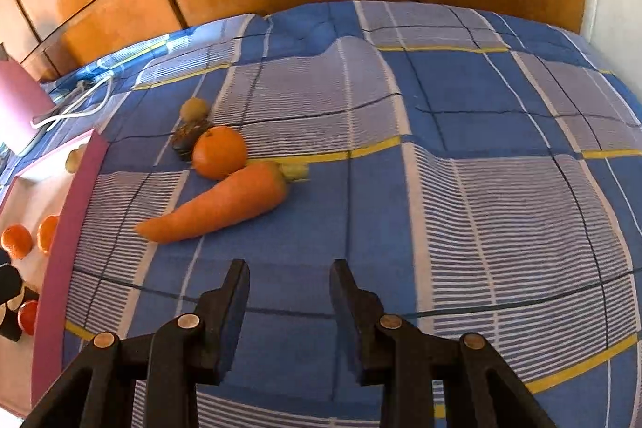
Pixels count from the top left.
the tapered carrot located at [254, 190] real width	1.0 in.
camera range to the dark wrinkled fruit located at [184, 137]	8.7 in.
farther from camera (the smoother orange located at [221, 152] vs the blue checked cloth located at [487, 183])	The smoother orange.
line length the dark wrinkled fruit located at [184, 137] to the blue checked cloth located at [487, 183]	8.9 in.
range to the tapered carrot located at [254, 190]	6.5 in.
